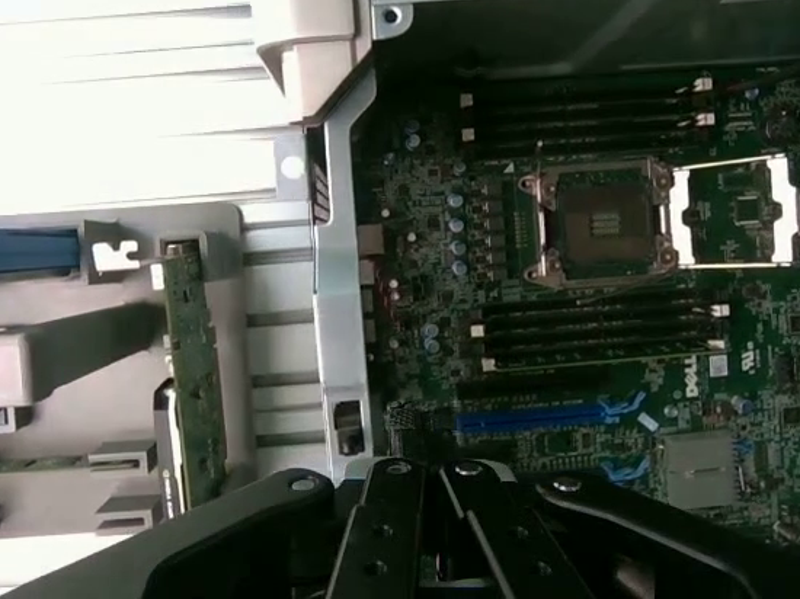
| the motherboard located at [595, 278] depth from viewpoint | 35.4 cm |
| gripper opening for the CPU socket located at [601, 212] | 8.1 cm |
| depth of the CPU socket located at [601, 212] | 35.2 cm |
